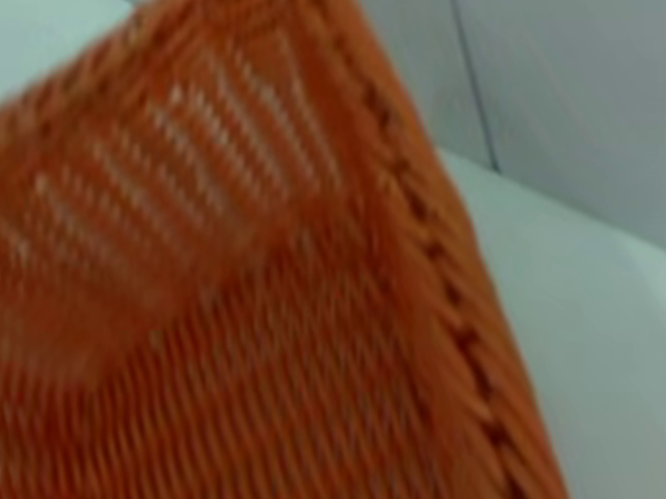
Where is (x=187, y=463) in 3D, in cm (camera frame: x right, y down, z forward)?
(-4.9, 7.2, 39.6)

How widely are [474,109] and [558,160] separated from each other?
0.04m

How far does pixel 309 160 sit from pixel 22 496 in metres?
0.15

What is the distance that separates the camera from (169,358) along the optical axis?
42.5cm

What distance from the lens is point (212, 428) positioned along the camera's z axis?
1.309 feet

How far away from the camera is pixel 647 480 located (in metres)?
0.36

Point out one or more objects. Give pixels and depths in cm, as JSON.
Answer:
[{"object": "orange basket", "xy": [197, 433], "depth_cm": 40.1}]

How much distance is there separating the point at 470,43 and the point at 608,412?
0.13 metres

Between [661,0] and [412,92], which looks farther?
[412,92]

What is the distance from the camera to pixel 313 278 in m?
0.42

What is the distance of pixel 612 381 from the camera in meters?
0.38

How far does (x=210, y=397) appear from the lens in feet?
1.34

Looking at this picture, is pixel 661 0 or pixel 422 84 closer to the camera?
pixel 661 0

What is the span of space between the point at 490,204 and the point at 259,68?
0.11 m

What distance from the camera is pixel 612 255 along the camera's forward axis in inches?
16.02

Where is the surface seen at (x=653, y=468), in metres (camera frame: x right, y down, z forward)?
(0.096, 0.066, 0.358)

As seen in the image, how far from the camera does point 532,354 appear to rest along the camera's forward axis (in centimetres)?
39.8
